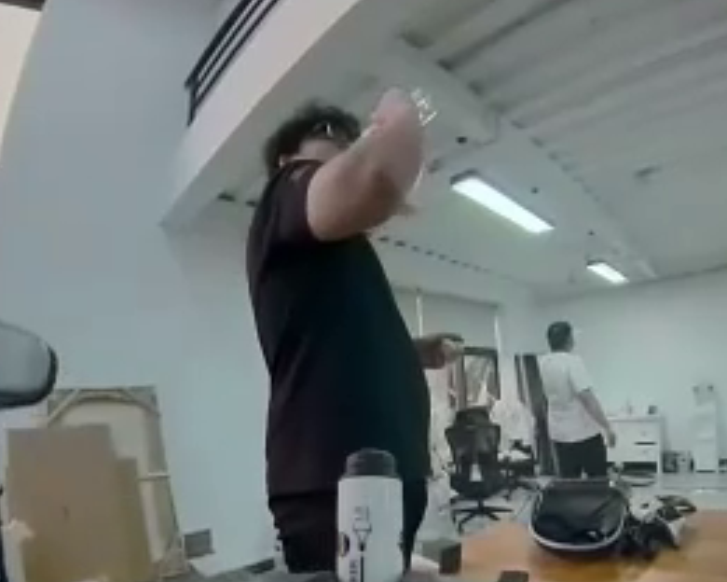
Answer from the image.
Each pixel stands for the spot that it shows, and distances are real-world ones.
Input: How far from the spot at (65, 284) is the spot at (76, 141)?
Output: Approximately 1.04 meters.
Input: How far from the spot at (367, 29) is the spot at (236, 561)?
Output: Approximately 3.30 meters.
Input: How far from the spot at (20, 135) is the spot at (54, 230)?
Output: Approximately 0.73 meters.
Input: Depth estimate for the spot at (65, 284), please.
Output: Approximately 2.49 meters.
